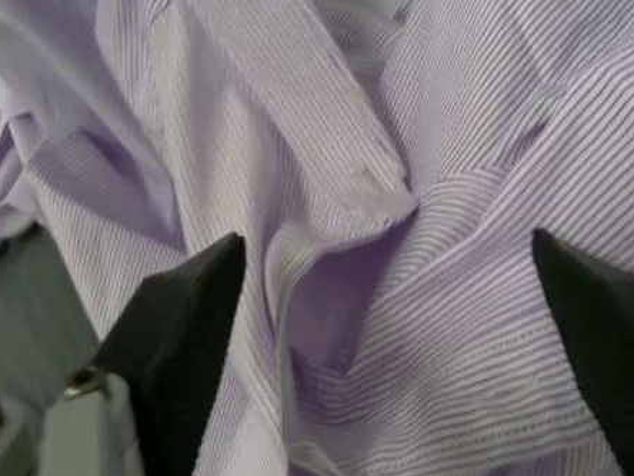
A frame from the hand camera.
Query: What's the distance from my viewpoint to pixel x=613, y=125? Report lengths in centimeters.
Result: about 12.2cm
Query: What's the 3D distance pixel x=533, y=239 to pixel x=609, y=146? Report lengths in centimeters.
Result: about 2.7cm
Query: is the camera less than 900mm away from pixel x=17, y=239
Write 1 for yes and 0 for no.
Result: 1
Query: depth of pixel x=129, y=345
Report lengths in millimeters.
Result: about 96mm
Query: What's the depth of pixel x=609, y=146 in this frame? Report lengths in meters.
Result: about 0.122m
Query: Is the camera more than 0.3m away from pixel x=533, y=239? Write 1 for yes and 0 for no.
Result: 0
